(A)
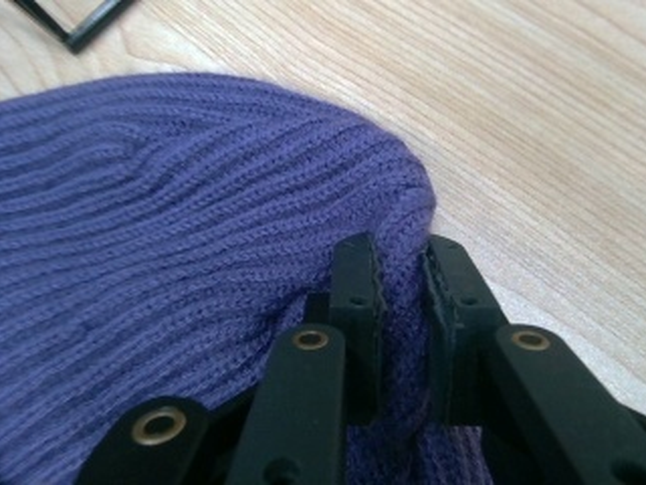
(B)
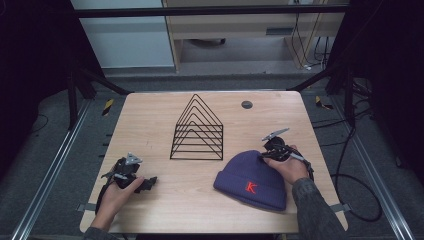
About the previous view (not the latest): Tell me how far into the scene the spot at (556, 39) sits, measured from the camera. 13.3 cm
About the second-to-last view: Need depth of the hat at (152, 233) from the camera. 11.6 cm
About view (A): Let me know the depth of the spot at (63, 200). 12.3 cm
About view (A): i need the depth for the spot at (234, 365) 10.0 cm
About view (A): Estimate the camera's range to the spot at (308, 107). 12.1 cm
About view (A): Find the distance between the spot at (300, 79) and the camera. 14.3 cm
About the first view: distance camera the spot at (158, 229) 11.6 cm
